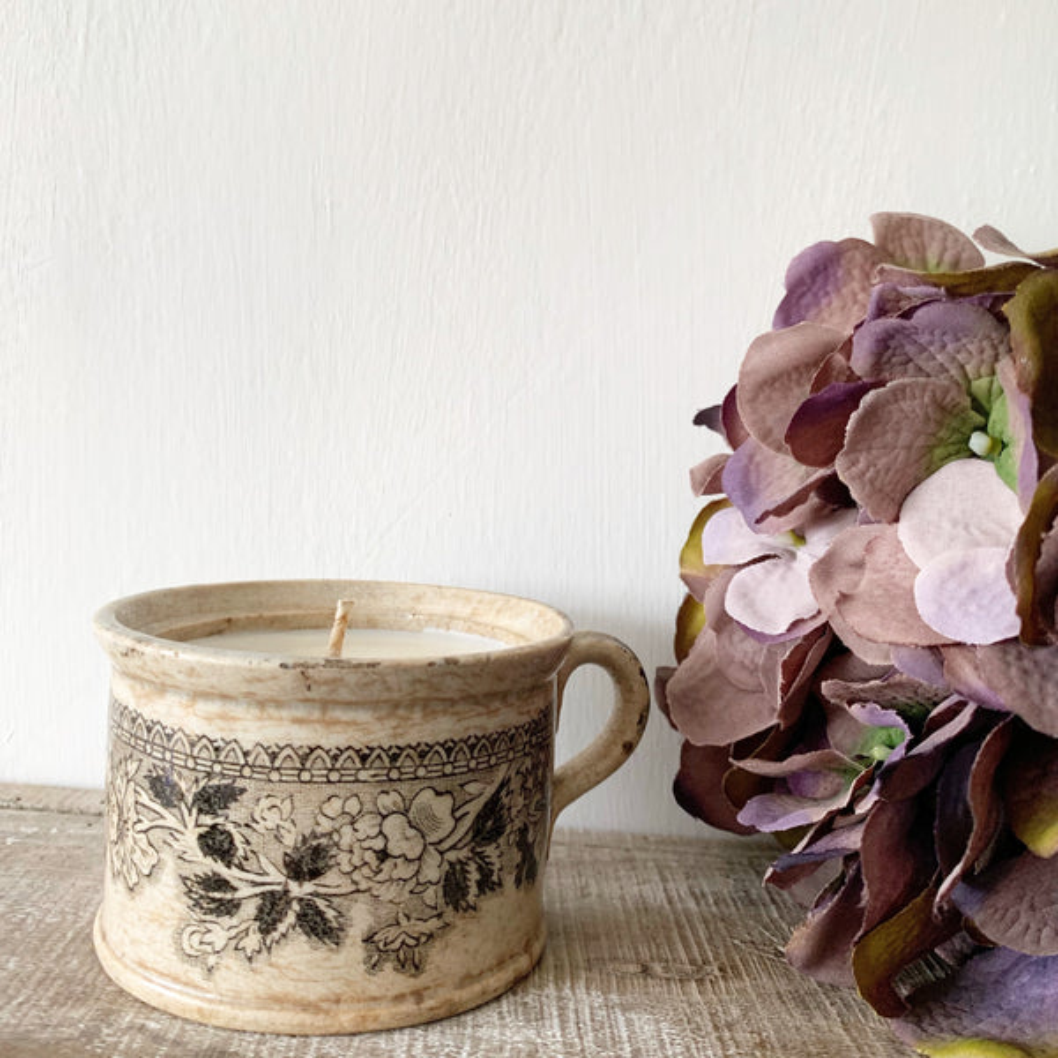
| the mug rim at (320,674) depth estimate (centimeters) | 29.2 |
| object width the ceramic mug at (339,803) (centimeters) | 9.6 |
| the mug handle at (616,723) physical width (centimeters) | 1.7 |
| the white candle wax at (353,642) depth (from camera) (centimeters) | 35.4 |
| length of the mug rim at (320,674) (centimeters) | 8.1 |
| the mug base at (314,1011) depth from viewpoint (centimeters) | 30.3 |
